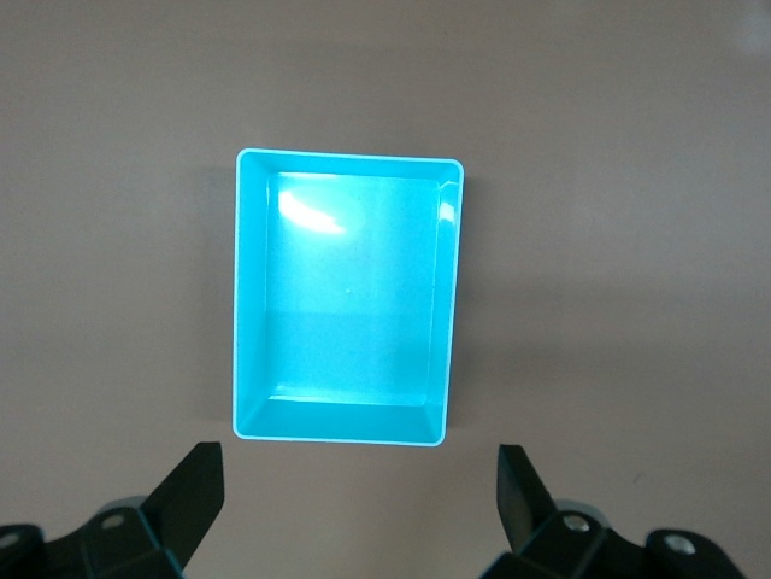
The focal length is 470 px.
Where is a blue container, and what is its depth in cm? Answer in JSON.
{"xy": [348, 296], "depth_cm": 61.6}
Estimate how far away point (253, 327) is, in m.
0.57
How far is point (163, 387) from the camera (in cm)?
62.0
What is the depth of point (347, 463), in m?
0.64
